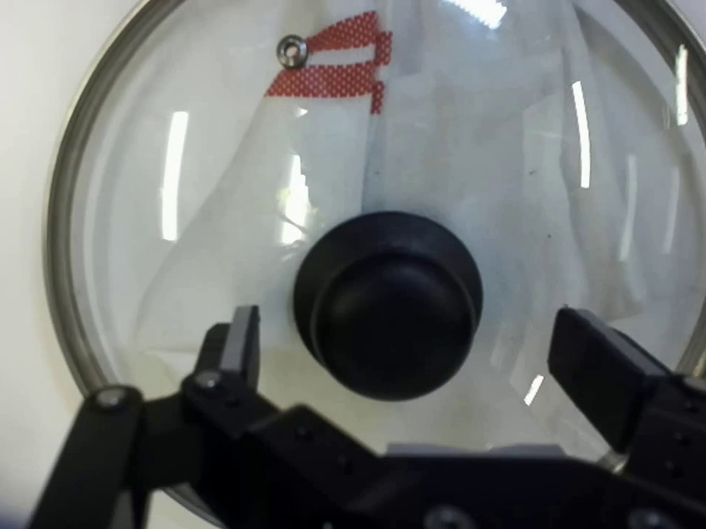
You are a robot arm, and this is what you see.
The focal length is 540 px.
3 cm: is the knob at <393, 317> wider than that?
Yep.
How much distance separates the camera from the knob at <393, 317>? Use cm. Just the number.
17.7
